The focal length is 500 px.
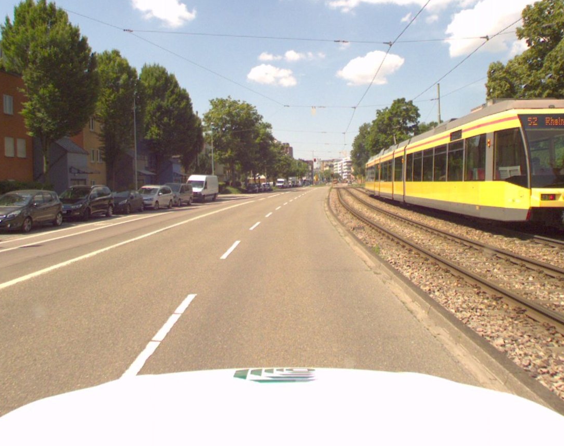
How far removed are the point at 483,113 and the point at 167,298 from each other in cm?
1108

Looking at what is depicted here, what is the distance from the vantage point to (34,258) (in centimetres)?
1084

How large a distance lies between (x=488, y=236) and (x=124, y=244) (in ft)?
31.0

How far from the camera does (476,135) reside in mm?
14032

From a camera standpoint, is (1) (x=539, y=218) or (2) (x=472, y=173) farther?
(2) (x=472, y=173)

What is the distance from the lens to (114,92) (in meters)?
38.4

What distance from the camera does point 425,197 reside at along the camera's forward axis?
2001 cm

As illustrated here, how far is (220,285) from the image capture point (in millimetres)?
7499

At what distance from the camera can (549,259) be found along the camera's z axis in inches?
378

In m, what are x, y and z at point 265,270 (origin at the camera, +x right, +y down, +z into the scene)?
(-0.31, 0.79, 8.78)

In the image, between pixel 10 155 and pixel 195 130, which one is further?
pixel 195 130

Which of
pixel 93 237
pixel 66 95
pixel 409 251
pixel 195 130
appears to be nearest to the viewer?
pixel 409 251

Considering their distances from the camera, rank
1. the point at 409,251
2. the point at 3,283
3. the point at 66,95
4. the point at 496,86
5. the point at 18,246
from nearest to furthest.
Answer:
the point at 3,283 → the point at 409,251 → the point at 18,246 → the point at 66,95 → the point at 496,86

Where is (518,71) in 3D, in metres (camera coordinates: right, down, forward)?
(17.88, -11.36, 37.62)

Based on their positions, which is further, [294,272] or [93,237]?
[93,237]

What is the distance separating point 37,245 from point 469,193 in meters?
12.4

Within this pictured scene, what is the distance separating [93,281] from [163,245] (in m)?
4.69

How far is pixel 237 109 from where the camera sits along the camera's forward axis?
76319 millimetres

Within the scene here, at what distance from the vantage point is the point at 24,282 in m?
7.76

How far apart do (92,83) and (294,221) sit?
1839cm

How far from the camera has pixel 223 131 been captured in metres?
77.2

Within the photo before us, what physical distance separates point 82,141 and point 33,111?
1128cm

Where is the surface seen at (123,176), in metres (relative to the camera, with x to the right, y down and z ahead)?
(-14.51, -4.21, 44.95)
